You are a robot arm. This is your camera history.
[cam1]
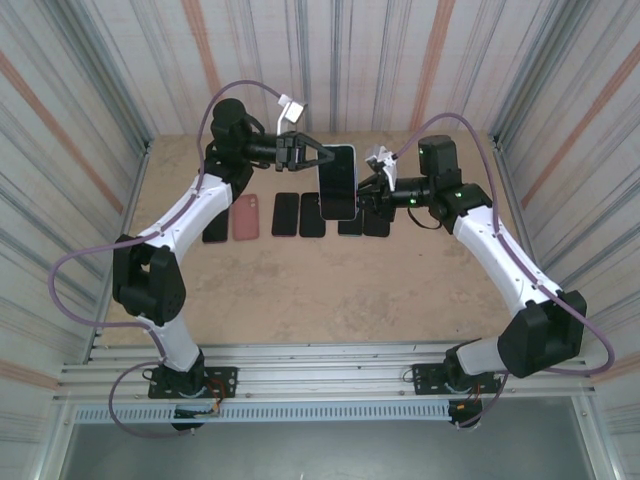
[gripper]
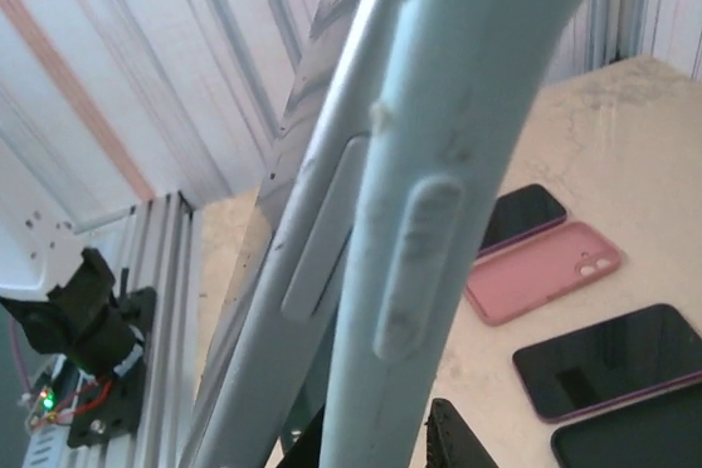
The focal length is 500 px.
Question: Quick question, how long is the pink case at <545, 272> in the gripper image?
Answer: Looks like 15.2 centimetres.

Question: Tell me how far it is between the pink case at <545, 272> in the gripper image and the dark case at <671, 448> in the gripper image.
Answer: Close to 18.9 centimetres.

